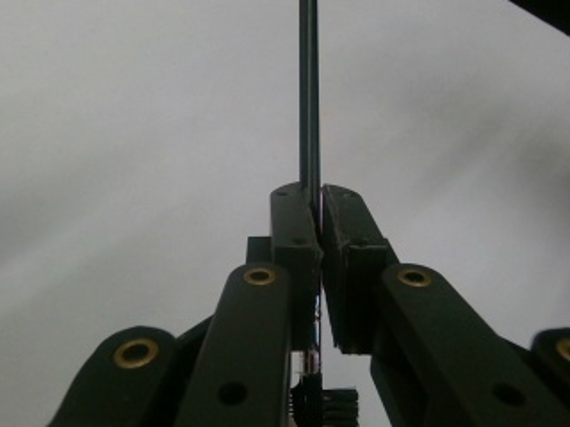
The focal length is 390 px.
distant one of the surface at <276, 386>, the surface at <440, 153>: The surface at <440, 153>.
